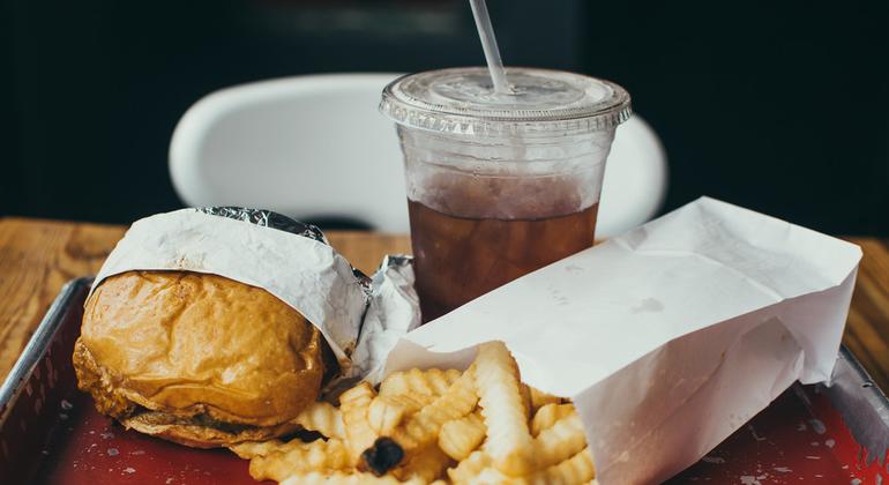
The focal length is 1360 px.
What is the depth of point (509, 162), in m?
0.559
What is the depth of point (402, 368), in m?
0.525
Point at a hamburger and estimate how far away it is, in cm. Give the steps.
Pixel: (198, 358)
Edge pixels: (80, 337), (322, 379)
Span in the image = sqrt((322 - 80)^2 + (379 - 337)^2) = 246 px
Physical span: about 9.0 cm
Depth = focal length * physical span / span in the image = 1360 * 9.0 / 246 = 49.8 cm
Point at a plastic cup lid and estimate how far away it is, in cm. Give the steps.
Pixel: (505, 111)
Edge pixels: (382, 99), (629, 104)
Span in the image = sqrt((629 - 382)^2 + (104 - 99)^2) = 247 px
Physical span: about 10.1 cm
Depth = focal length * physical span / span in the image = 1360 * 10.1 / 247 = 55.6 cm
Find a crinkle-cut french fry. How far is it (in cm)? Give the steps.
Pixel: (502, 410)
Edge pixels: (490, 342), (515, 476)
Span in the image = sqrt((515 - 490)^2 + (476 - 342)^2) = 136 px
Physical span: about 4.7 cm
Depth = focal length * physical span / span in the image = 1360 * 4.7 / 136 = 47.0 cm
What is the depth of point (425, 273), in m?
0.596
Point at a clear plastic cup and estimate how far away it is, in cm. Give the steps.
Pixel: (500, 173)
Edge pixels: (421, 310), (567, 74)
Span in the image = sqrt((567 - 421)^2 + (310 - 74)^2) = 278 px
Physical span: about 11.6 cm
Depth = focal length * physical span / span in the image = 1360 * 11.6 / 278 = 56.7 cm
